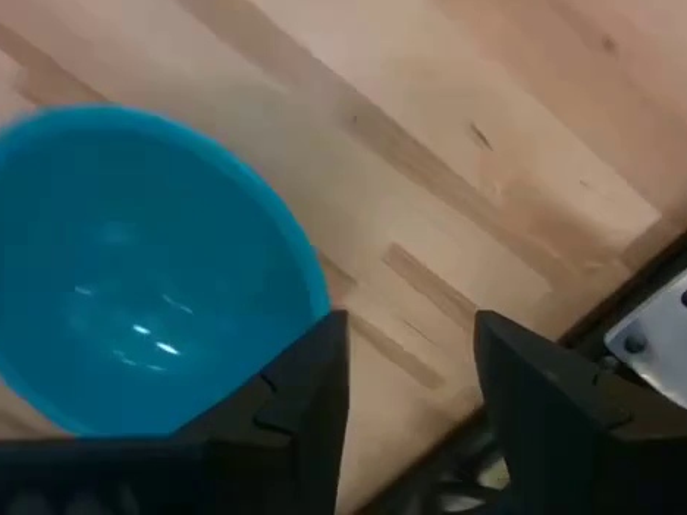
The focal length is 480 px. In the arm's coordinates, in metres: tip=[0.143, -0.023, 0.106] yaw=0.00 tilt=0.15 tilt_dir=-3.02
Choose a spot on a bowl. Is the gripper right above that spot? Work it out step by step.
Bowl: pixel (134, 272)
Where the gripper would land: (440, 193)
Error right in the picture ≈ -0.146 m
Error up in the picture ≈ -0.040 m
Picture right, in the arm's axes = (cos(yaw), sin(yaw)) = (cos(0.00), sin(0.00)) = (1.000, 0.000)
Picture up, in the arm's axes = (-sin(yaw), cos(yaw)) = (0.000, 1.000)
Move = error right * picture right + error up * picture up = -0.146 * (1.000, 0.000) + (-0.040) * (0.000, 1.000) = (-0.146, -0.040) m
Goal = tip + move = (0.143, -0.023) + (-0.146, -0.040) = (-0.003, -0.063) m
Distance to move = sqrt((-0.146)^2 + (-0.040)^2) = 0.151 m
Lined up (within 0.02 m)? 0.151 >= 0.02, so no
